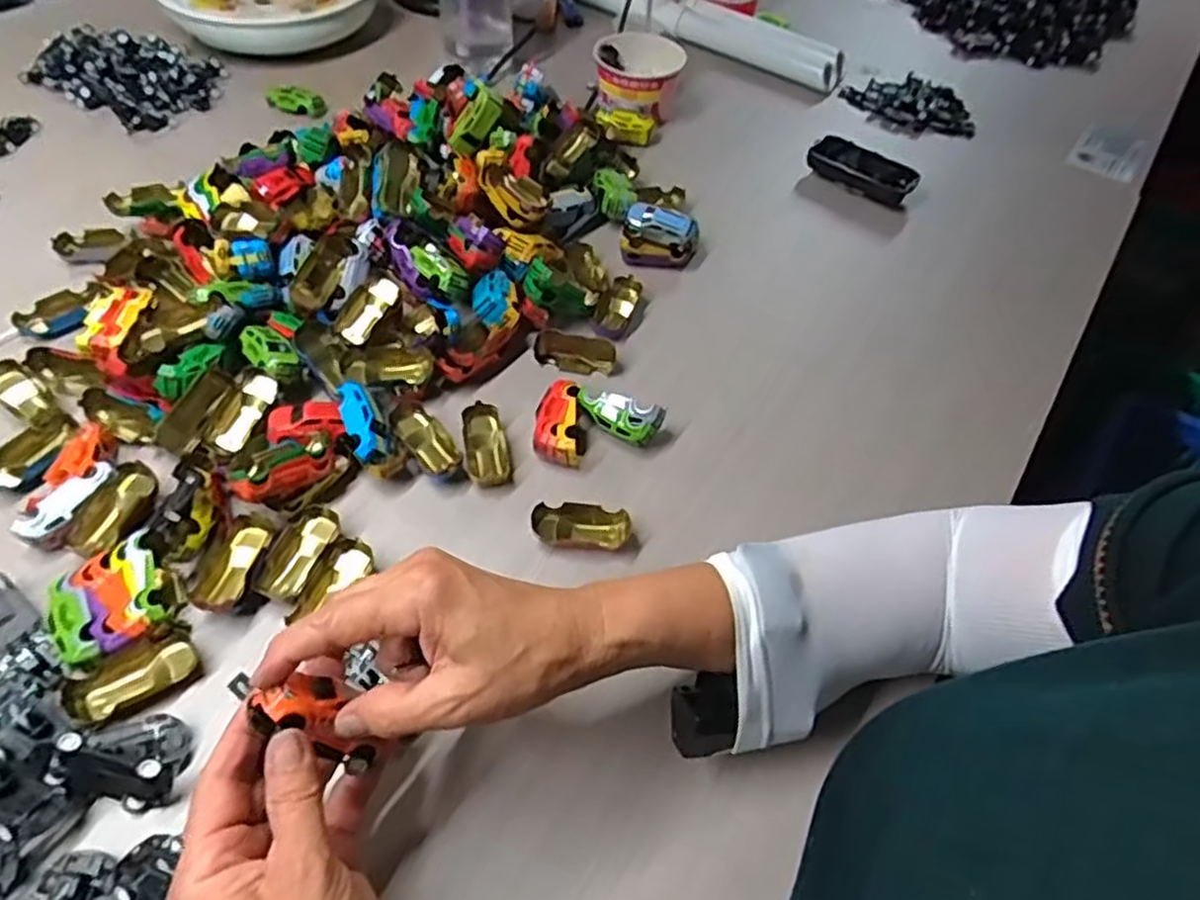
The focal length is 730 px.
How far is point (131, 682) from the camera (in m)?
0.398
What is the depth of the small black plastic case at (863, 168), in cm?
70.9
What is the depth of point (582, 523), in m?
0.476
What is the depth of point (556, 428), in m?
0.518
